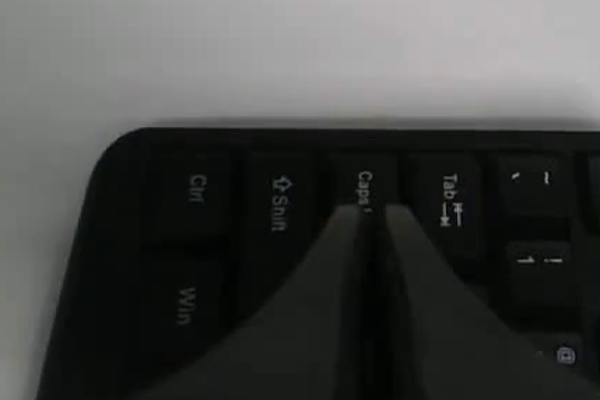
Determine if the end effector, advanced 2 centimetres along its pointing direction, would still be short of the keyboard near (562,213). yes
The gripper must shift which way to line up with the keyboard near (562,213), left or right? right
